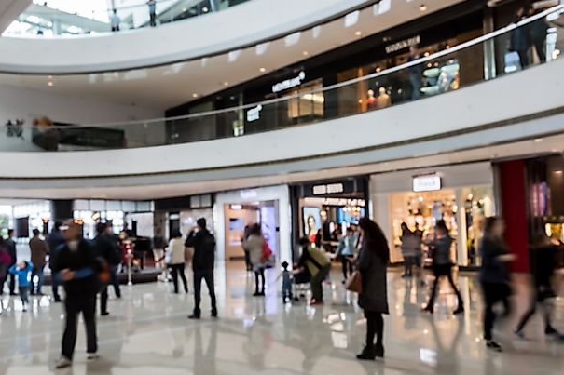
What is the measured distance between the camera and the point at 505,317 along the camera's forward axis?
9305 millimetres

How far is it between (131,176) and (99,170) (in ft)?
4.13

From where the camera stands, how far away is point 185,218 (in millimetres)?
29347

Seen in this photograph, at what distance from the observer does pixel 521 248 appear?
17546 millimetres

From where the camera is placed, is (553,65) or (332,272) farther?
(332,272)

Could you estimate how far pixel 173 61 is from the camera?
22492 mm

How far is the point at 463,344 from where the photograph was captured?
7.91m

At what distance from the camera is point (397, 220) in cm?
2066

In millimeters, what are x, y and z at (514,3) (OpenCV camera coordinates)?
(6148, -4920, 16604)

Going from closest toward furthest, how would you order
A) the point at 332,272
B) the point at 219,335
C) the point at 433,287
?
the point at 219,335 → the point at 433,287 → the point at 332,272

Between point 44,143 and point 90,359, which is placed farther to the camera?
point 44,143

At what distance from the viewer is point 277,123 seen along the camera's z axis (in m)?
19.6

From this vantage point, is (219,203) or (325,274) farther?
(219,203)

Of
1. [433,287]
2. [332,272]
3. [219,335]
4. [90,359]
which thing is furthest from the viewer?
[332,272]

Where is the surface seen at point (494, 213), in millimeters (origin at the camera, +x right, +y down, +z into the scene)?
(5917, 727, 17524)

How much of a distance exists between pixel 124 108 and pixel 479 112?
67.0ft

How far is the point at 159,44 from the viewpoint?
22829 millimetres

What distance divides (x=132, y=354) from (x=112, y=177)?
16.3 meters

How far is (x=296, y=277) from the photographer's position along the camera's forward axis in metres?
13.0

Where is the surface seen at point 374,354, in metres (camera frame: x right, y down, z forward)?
(1.04, 1.90, 7.05)

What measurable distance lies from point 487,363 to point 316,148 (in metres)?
12.0

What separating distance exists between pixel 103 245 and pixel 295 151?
1125cm

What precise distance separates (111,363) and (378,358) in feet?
10.1
